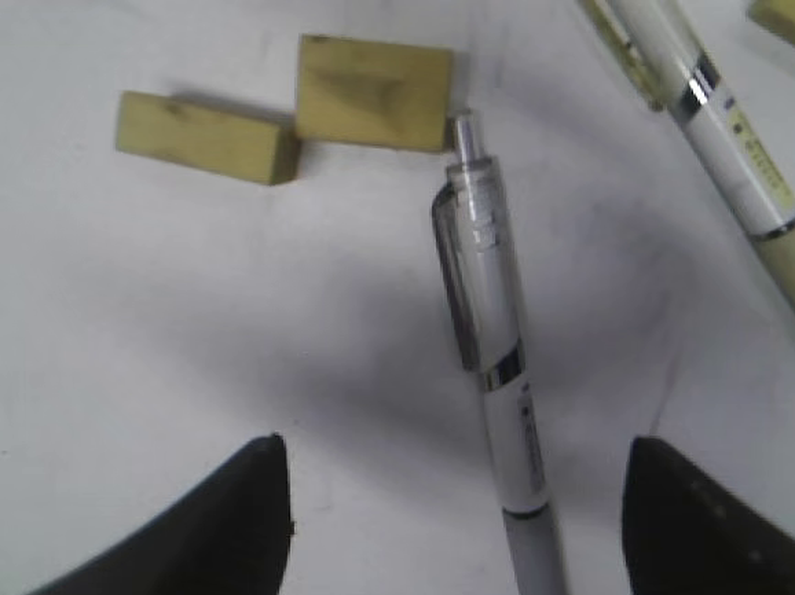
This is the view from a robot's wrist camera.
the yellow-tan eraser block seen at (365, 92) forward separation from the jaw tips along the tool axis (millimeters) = 40
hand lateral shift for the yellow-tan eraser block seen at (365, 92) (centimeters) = 1.8 to the left
